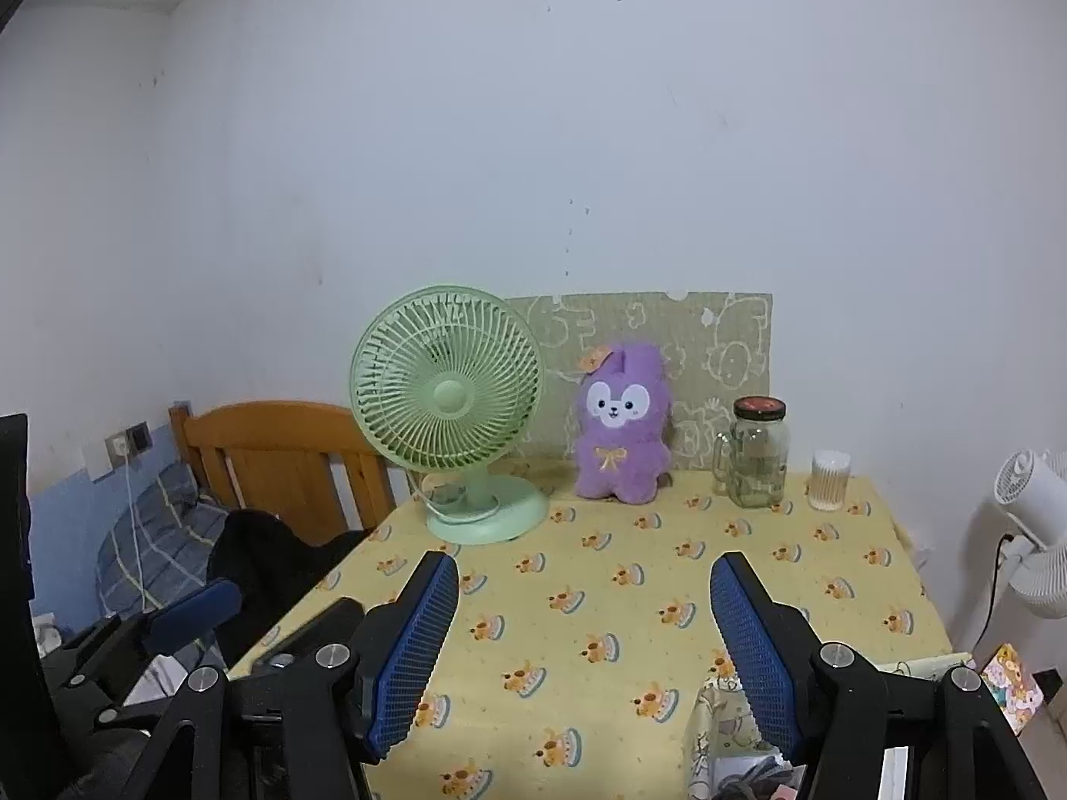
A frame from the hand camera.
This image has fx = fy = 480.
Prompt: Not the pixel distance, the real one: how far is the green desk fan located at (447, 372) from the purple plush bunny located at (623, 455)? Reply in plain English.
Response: 27.4cm

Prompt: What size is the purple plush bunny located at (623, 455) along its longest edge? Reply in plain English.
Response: It measures roughly 22.6cm.

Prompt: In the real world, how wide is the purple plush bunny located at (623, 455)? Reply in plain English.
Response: Somewhere near 11.9cm.

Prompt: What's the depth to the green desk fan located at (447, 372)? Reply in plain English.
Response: Close to 47.2cm.

